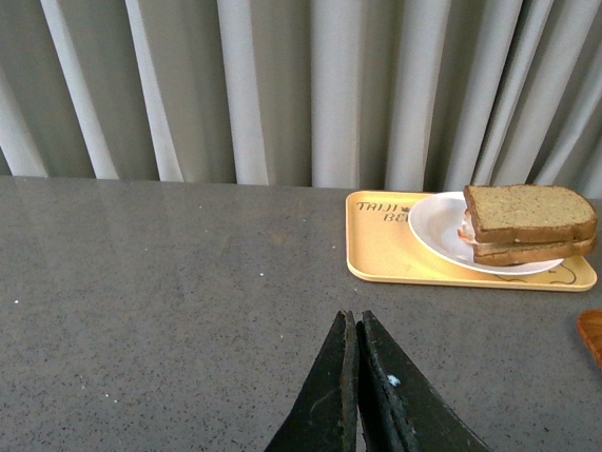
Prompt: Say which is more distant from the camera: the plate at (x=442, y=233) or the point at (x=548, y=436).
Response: The plate at (x=442, y=233)

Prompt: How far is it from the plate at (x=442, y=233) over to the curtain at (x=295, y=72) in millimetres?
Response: 323 millimetres

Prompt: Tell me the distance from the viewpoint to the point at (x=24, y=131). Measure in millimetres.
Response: 711 millimetres

